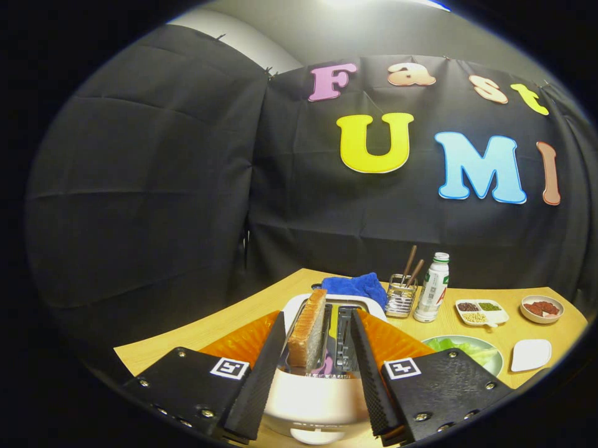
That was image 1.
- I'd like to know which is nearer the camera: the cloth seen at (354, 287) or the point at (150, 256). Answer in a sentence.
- In this photo, of the cloth seen at (354, 287) and the point at (150, 256), the one closer to the camera is the cloth seen at (354, 287).
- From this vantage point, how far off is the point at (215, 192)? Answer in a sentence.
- The picture puts the point at (215, 192) at a depth of 88.1 cm.
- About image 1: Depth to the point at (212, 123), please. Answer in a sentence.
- The distance from the camera to the point at (212, 123) is 79.7 cm.
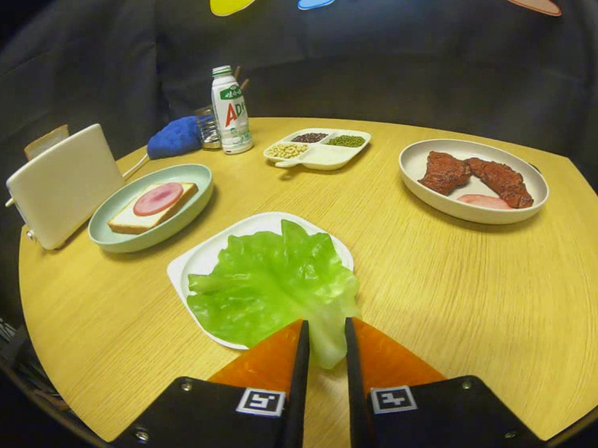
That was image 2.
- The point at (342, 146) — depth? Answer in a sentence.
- Relative to the camera, the point at (342, 146) sits at a depth of 43.0 cm.
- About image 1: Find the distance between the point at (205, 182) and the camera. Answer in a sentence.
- Looking through the camera, the point at (205, 182) is about 82.8 cm away.
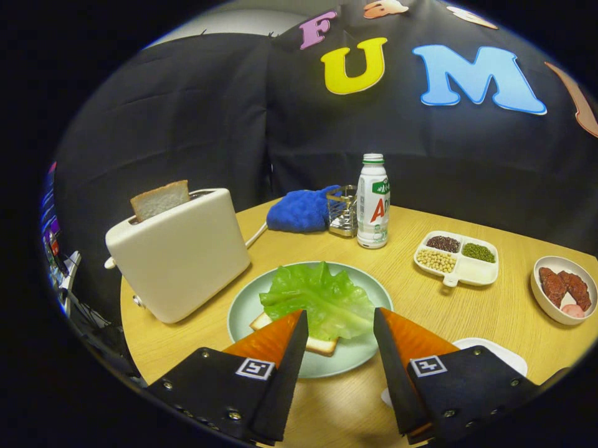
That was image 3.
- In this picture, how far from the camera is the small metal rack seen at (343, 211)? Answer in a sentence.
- The distance from the camera to the small metal rack seen at (343, 211) is 45.0 cm.
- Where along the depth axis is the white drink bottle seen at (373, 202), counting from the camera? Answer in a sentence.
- Looking through the camera, the white drink bottle seen at (373, 202) is about 35.1 cm away.
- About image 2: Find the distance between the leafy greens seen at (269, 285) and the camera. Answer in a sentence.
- In camera coordinates, the leafy greens seen at (269, 285) have a depth of 17.0 cm.
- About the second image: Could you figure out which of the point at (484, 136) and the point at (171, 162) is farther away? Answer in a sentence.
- Of the two, the point at (484, 136) and the point at (171, 162), the farther is the point at (171, 162).
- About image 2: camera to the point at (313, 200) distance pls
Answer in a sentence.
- In camera coordinates, the point at (313, 200) has a depth of 33.0 cm.
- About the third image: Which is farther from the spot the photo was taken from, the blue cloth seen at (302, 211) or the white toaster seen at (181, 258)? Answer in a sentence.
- Measured from the camera, the farther of the blue cloth seen at (302, 211) and the white toaster seen at (181, 258) is the blue cloth.
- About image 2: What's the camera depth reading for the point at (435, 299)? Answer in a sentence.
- The point at (435, 299) appears at a camera distance of 17.2 cm.
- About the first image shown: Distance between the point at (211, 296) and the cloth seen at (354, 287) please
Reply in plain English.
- Straight-line distance, the point at (211, 296) to the cloth seen at (354, 287): 71.4 cm.
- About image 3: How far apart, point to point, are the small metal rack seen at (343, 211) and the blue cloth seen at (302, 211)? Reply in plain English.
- Straight-line distance, the small metal rack seen at (343, 211) to the blue cloth seen at (302, 211): 10.4 cm.
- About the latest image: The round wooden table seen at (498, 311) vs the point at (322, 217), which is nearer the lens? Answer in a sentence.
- Looking at the round wooden table seen at (498, 311) and the point at (322, 217), what sits nearer the lens is the round wooden table seen at (498, 311).
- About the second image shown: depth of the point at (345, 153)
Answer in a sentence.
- The distance from the camera to the point at (345, 153) comes out to 41.2 cm.
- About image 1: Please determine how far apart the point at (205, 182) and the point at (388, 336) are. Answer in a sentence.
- The estimated distance from the point at (388, 336) to the point at (205, 182) is 92.0 cm.
